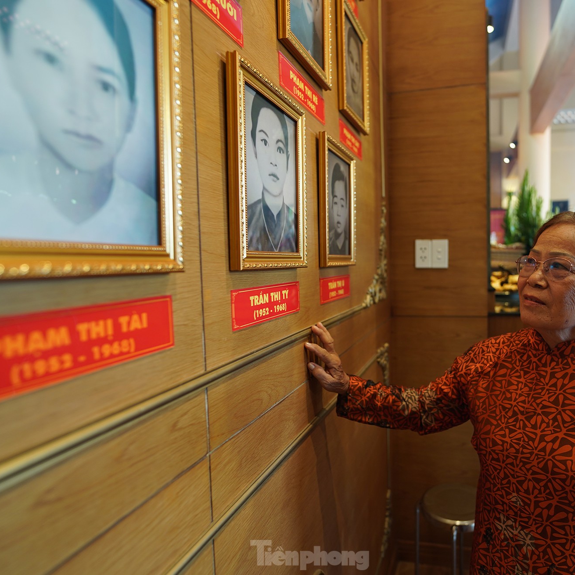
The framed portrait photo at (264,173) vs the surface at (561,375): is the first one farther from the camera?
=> No.
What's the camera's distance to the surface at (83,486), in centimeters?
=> 59.6 centimeters.
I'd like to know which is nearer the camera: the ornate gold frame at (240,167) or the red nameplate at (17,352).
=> The red nameplate.
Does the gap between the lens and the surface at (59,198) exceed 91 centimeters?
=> No.
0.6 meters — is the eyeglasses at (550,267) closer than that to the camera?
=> No.
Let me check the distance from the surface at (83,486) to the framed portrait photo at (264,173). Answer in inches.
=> 22.0 inches.
